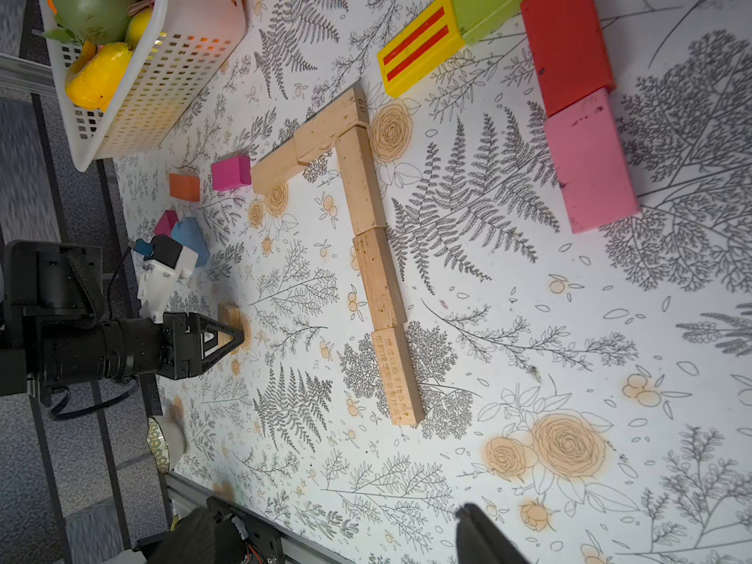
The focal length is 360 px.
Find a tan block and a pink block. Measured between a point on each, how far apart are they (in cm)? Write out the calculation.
Tan block: at (387, 340), depth: about 29.0 cm
Pink block: at (583, 138), depth: about 18.5 cm
Difference across the image: about 13.3 cm
Depth difference = 29.0 - 18.5 = 10.5 cm
Total distance = sqrt(difference across the image^2 + depth difference^2) = sqrt(13.3^2 + 10.5^2) = 16.9 cm
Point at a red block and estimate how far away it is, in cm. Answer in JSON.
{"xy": [562, 23], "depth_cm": 18.4}
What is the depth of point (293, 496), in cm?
44.3
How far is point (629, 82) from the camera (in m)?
0.18
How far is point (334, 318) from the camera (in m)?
0.35
